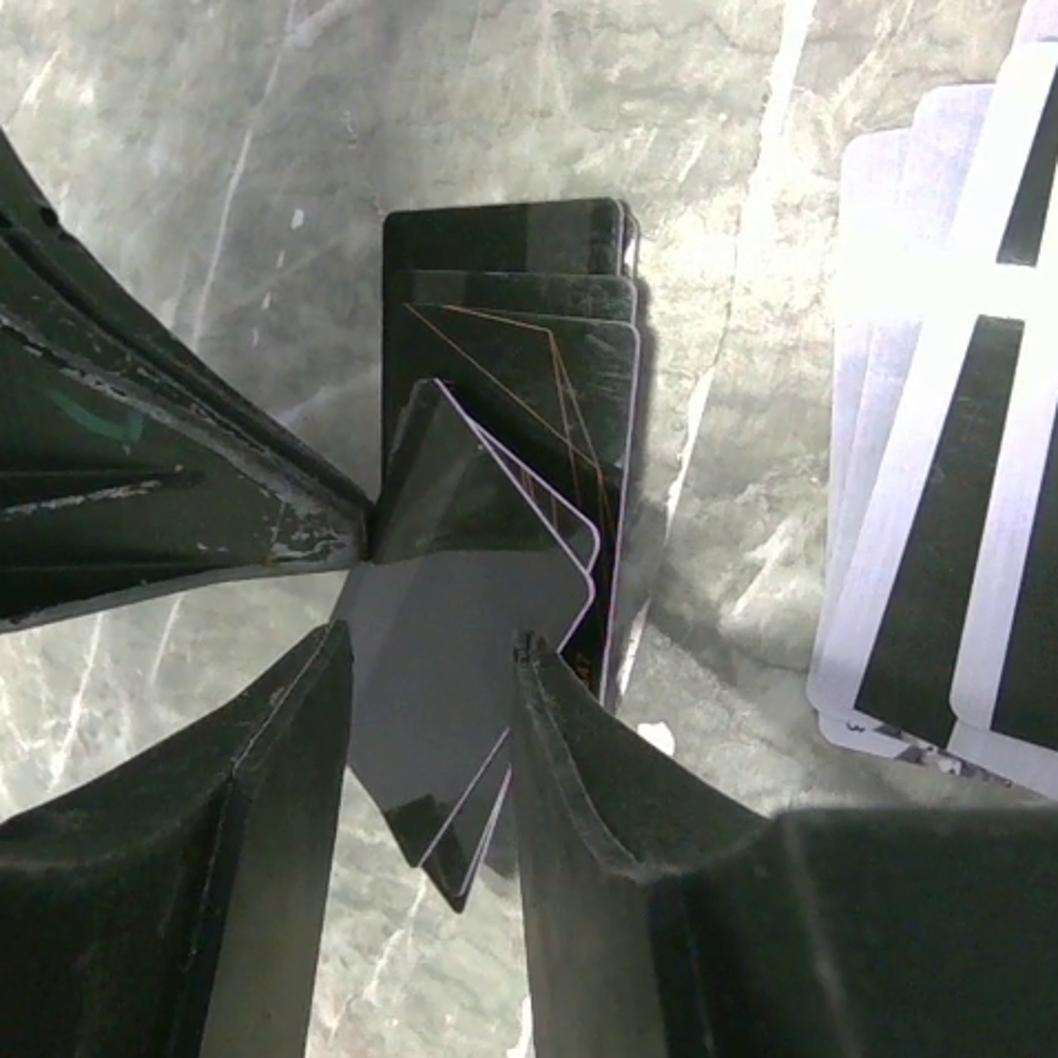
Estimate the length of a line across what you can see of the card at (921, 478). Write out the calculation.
Real span ≈ 8.1 cm
Opposite edges: (877, 717), (995, 89)
Span in the image = √((995 − 877)² + (717 − 89)²) = 639 px
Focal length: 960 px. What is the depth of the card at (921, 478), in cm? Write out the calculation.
Depth = focal length × real span ÷ span in the image = 960 × 8.1 ÷ 639 = 12.2 cm
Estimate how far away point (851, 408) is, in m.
0.133
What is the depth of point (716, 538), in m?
0.150
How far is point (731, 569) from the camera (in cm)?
14.9
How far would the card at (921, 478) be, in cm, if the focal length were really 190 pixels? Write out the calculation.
Depth = focal length × real span ÷ span in the image = 190 × 8.1 ÷ 639 = 2.4 cm
